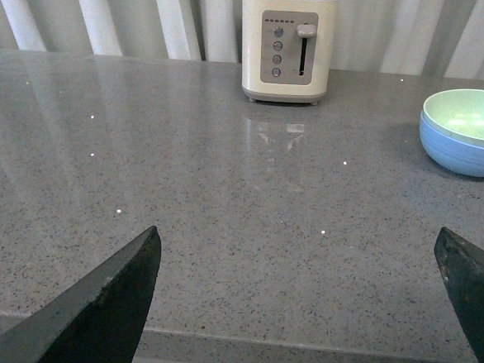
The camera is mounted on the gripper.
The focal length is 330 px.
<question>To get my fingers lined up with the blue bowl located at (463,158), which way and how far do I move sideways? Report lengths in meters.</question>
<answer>Right by 0.220 m.</answer>
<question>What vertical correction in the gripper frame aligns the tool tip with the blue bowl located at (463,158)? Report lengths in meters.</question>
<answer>Down by 0.107 m.</answer>
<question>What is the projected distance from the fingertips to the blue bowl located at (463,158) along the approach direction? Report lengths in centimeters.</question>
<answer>25.2 cm.</answer>
